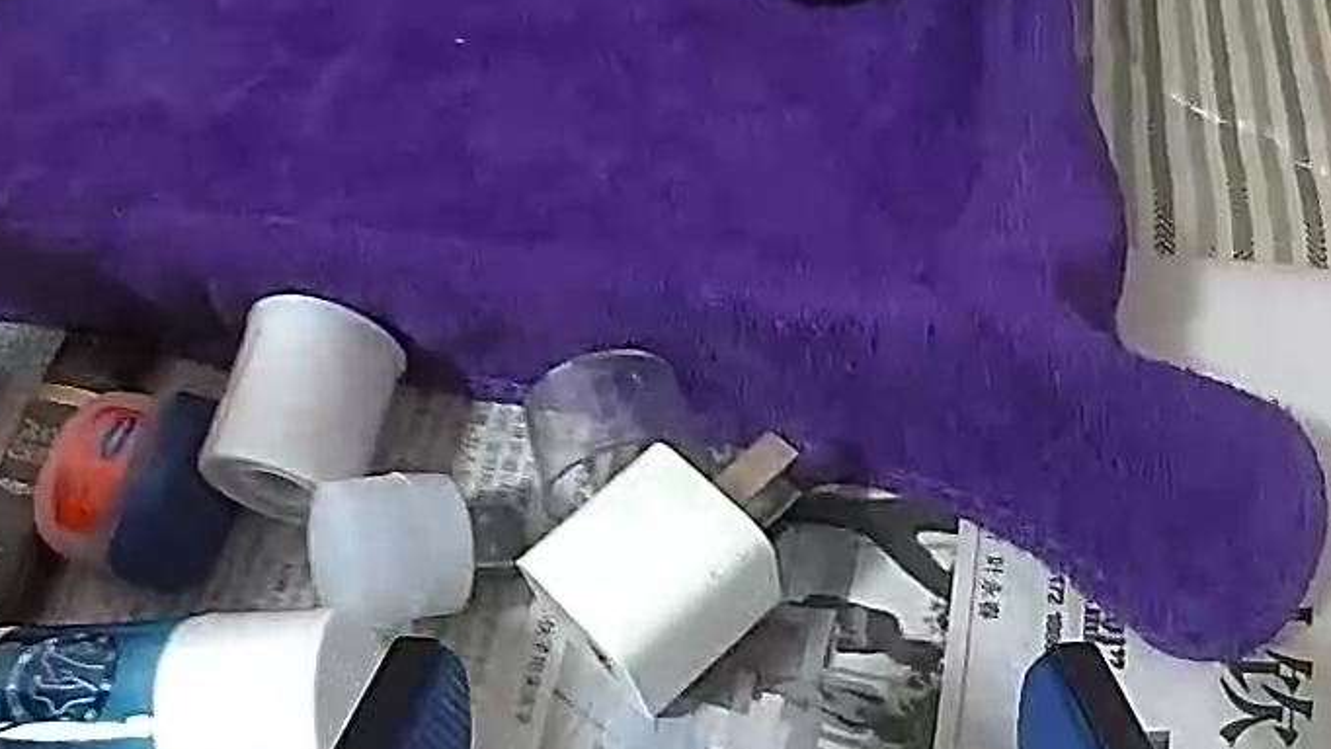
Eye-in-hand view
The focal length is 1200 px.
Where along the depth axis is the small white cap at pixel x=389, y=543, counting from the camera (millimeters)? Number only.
176

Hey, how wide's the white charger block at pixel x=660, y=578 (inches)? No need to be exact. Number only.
1

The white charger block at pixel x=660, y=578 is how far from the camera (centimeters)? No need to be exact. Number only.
16

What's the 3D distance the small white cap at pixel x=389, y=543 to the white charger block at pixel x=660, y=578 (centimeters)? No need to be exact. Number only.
4

